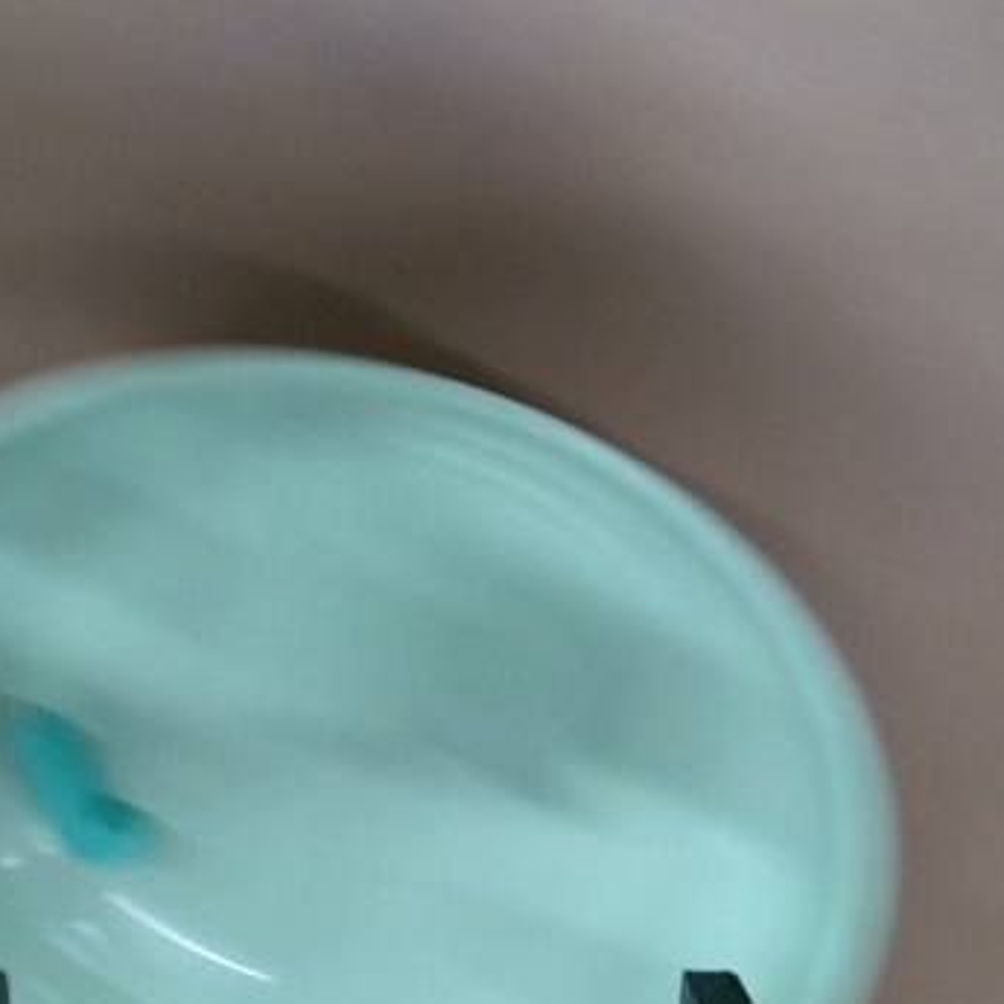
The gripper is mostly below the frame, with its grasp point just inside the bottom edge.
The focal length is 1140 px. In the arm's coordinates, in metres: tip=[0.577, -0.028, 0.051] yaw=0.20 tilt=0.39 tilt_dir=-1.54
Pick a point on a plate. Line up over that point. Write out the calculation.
Plate: at (459, 742)
Going straight down, the gripper lands at: (384, 764)
Gap right in the image ≈ 0.014 m
Gap up in the image ≈ 0.005 m
Image right, in the arm's axes = (cos(yaw), sin(yaw)) = (cos(0.20), sin(0.20)) = (0.980, 0.199)
Image up, in the arm's axes = (-sin(yaw), cos(yaw)) = (-0.199, 0.980)
Move = gap right * image right + gap up * image up = 0.014 * (0.980, 0.199) + 0.005 * (-0.199, 0.980) = (0.013, 0.008) m
Goal = tip + move = (0.577, -0.028) + (0.013, 0.008) = (0.590, -0.020) m
Distance to move = sqrt(0.013^2 + 0.008^2) = 0.015 m
Lined up to begin with (within 0.02 m)? 0.015 < 0.02, so yes
